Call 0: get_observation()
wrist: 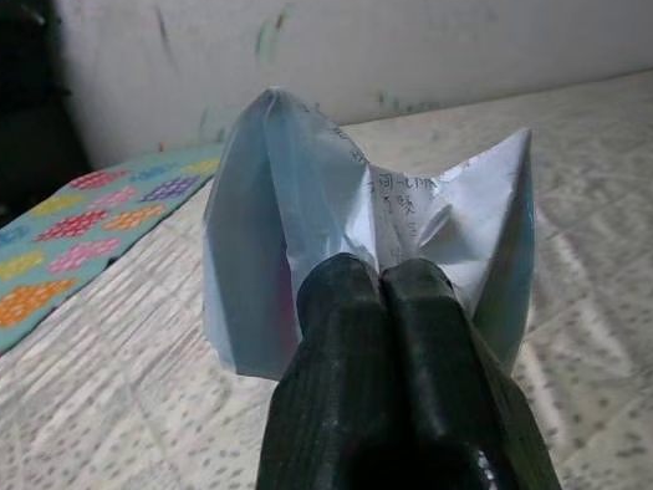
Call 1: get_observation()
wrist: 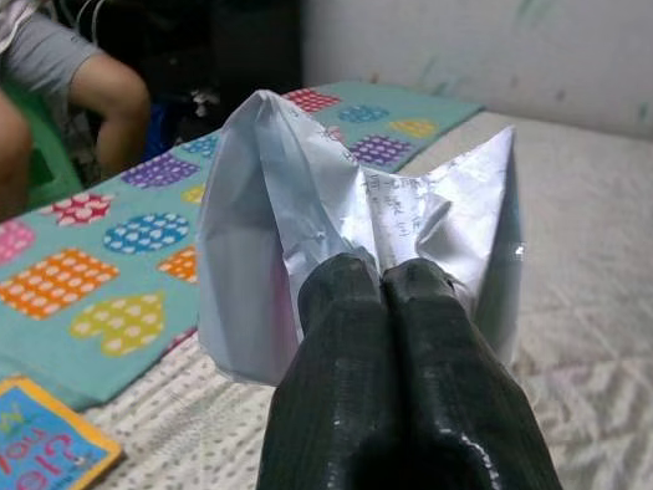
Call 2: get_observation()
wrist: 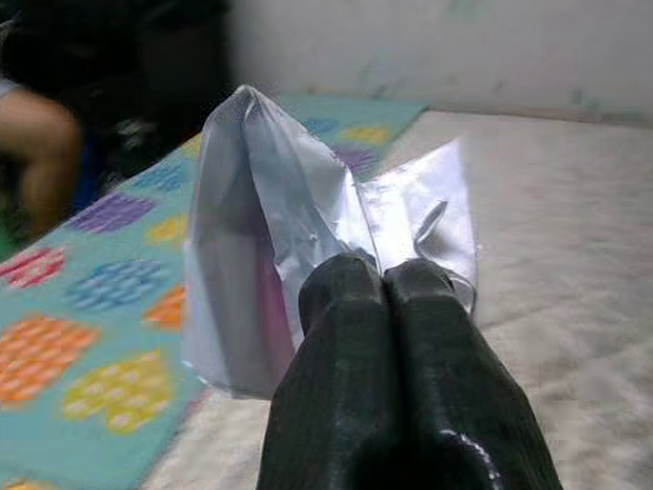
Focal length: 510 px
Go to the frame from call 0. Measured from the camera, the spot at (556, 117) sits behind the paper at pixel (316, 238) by 929 mm.
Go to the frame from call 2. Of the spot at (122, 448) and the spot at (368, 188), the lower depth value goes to the spot at (368, 188).
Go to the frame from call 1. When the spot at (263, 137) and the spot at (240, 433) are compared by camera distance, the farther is the spot at (240, 433).
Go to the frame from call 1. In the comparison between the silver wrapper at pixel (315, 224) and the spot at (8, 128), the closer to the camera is the silver wrapper at pixel (315, 224).
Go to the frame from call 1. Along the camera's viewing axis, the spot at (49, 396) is 560 mm out.
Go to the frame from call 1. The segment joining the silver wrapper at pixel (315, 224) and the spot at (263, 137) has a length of 25 mm.
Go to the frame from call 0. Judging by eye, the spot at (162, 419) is 442 mm from the camera.
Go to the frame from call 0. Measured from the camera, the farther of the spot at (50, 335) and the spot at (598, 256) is the spot at (50, 335).
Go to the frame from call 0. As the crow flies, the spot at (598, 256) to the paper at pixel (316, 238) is 501 mm.
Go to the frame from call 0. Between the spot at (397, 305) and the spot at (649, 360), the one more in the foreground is the spot at (397, 305).
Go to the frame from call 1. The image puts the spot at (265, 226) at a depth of 130 mm.
